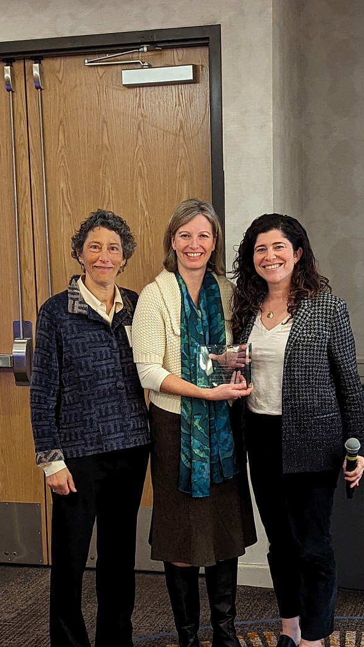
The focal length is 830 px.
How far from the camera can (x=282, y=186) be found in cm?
344

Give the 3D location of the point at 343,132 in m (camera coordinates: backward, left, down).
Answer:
(-3.84, -0.74, -0.88)

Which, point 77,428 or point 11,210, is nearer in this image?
point 77,428

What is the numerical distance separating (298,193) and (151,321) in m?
1.60

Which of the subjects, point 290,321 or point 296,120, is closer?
point 290,321

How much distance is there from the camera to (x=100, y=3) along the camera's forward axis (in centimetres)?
342

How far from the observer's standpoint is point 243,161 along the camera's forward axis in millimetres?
3297

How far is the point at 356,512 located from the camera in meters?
3.27

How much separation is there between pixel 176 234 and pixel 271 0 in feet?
4.17

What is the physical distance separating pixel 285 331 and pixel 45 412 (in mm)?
747

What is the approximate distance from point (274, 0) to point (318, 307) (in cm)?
149

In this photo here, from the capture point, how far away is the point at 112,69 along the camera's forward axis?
3504mm

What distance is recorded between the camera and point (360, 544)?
327 cm

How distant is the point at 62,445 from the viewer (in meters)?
2.48

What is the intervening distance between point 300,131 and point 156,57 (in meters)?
0.81

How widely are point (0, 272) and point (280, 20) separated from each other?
1.58m

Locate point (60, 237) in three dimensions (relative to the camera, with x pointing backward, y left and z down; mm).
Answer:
(-3619, 525, -369)

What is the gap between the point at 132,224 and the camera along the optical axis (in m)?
3.55

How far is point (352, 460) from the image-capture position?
2399mm

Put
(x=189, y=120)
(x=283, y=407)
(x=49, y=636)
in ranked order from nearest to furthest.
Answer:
(x=283, y=407), (x=49, y=636), (x=189, y=120)

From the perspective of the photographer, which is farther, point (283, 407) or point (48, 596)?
point (48, 596)

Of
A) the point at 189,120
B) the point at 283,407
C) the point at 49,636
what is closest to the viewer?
the point at 283,407

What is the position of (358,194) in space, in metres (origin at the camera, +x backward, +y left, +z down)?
(-3.85, -0.81, -0.59)
